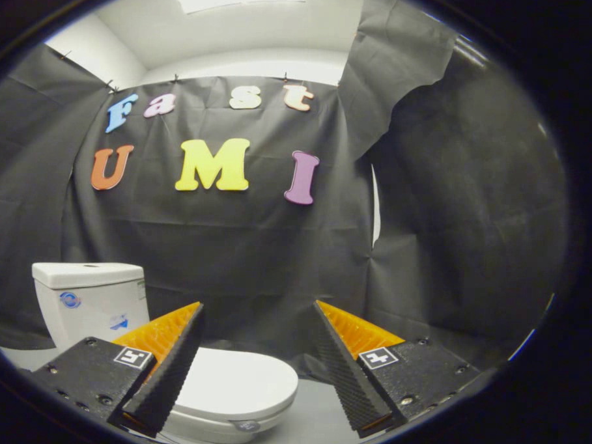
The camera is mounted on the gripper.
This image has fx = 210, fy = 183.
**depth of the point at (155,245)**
Roughly 95.8 centimeters from the viewpoint.

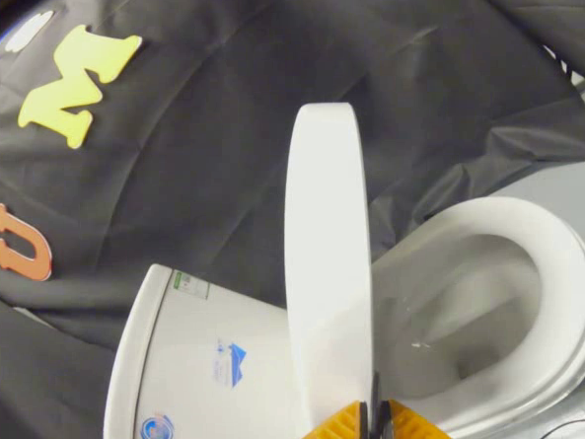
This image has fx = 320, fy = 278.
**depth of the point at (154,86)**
Roughly 76.5 centimeters from the viewpoint.

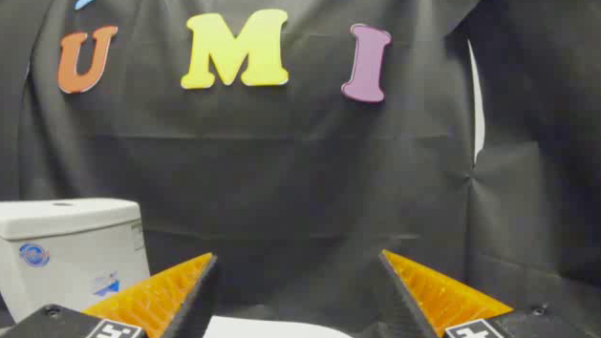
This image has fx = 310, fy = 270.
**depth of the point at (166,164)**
Roughly 110.2 centimeters from the viewpoint.

